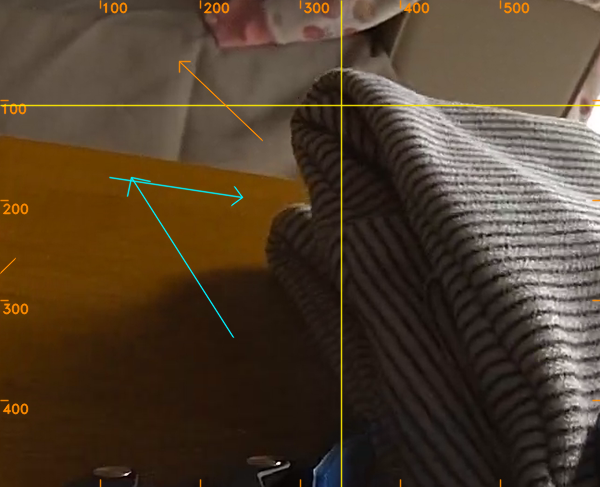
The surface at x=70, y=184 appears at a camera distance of 264 millimetres.
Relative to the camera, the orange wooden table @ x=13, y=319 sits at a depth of 200 millimetres.
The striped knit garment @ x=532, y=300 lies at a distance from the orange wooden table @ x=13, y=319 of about 151 millimetres.
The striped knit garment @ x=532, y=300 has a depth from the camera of 138 millimetres.
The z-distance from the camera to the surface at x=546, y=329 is 134 millimetres.
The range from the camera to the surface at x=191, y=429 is 187 millimetres.
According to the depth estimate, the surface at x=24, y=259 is 223 millimetres from the camera.
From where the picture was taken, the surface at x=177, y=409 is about 191 millimetres away.
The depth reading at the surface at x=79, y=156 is 281 millimetres.
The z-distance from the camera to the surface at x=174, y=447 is 180 millimetres.
